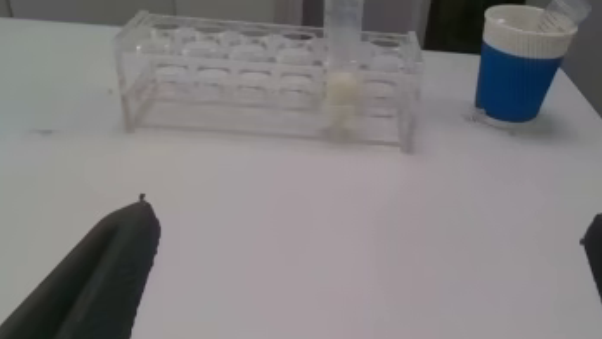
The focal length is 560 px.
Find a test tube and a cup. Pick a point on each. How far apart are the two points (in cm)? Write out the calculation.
Test tube: pixel (564, 12), depth ≈ 47.2 cm
Cup: pixel (523, 49), depth ≈ 45.7 cm
Gap across the image ≈ 5.5 cm
Depth gap = 47.2 - 45.7 = 1.5 cm
Total distance = sqrt(gap across the image^2 + depth gap^2) = sqrt(5.5^2 + 1.5^2) = 5.7 cm
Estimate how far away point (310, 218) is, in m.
0.382
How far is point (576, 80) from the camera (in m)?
1.522
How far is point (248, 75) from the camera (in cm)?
45.7
